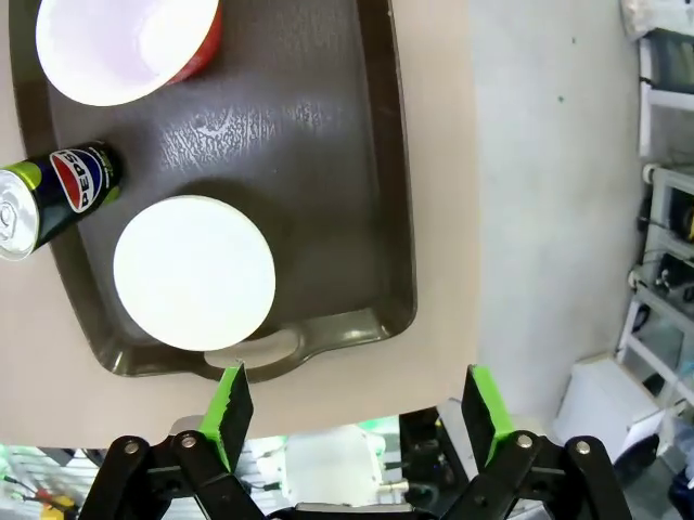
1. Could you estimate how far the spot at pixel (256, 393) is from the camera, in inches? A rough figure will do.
14
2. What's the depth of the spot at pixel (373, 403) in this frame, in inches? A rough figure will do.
15
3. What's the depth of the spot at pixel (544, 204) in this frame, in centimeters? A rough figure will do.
135
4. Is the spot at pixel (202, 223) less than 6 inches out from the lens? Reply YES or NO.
NO
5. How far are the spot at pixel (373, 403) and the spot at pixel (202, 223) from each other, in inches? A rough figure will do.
10
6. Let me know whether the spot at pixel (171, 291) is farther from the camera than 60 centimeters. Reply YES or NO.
NO
